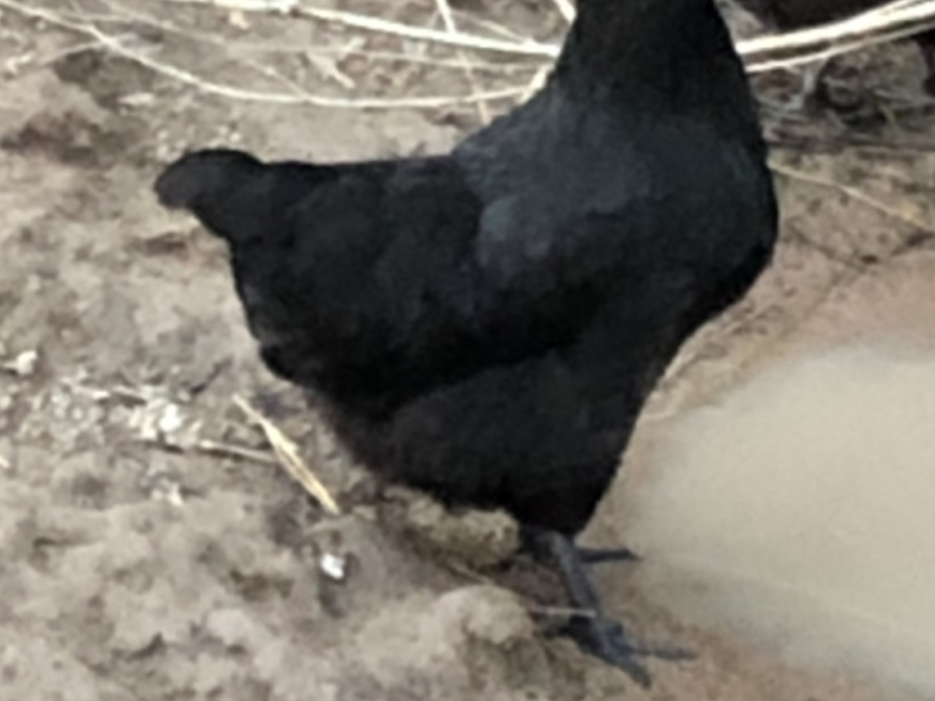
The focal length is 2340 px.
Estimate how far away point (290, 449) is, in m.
3.474
